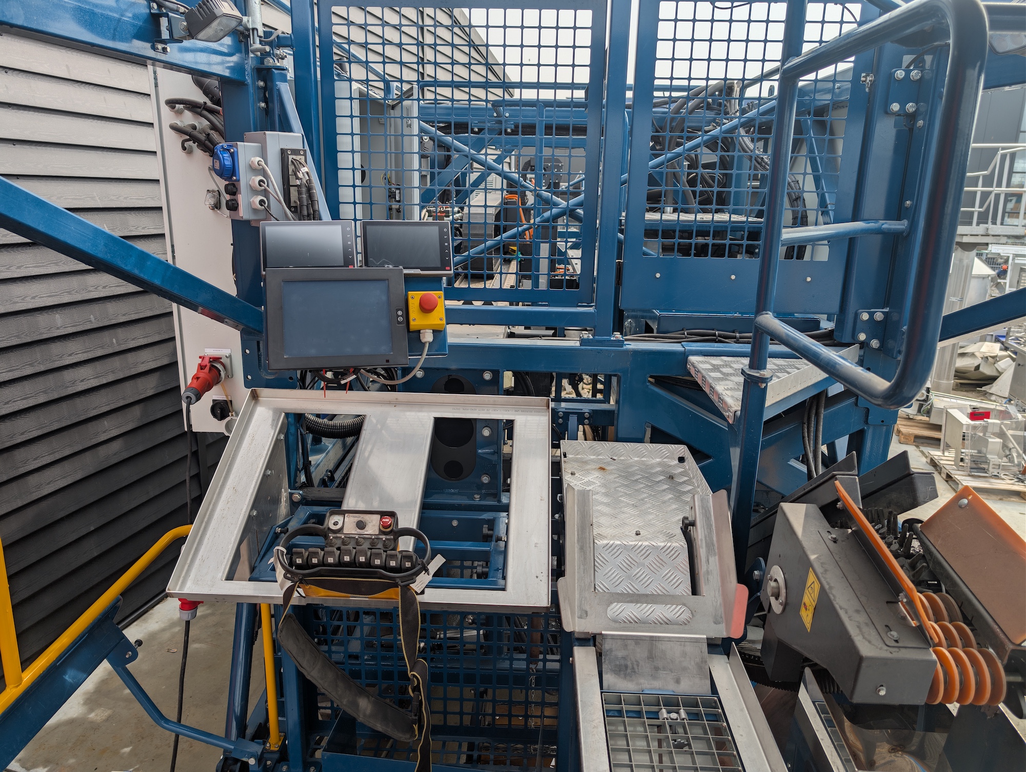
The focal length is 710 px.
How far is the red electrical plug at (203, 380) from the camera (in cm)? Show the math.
Opposite edges: (216, 356), (193, 404)
Real size: about 13.9 cm
Size in the image = sqrt((216 - 193)^2 + (404 - 356)^2) = 53 px
Distance from the camera = focal length * real size / size in the image = 710 * 13.9 / 53 = 186.2 cm
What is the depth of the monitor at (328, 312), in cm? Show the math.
Opposite edges: (266, 320), (406, 320)
Real size: about 29.0 cm
Size in the image = 406 - 266 = 140 px
Distance from the camera = focal length * real size / size in the image = 710 * 29.0 / 140 = 147.1 cm
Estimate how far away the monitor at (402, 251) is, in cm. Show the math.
Opposite edges: (362, 248), (451, 248)
Real size: about 19.2 cm
Size in the image = 451 - 362 = 89 px
Distance from the camera = focal length * real size / size in the image = 710 * 19.2 / 89 = 153.2 cm
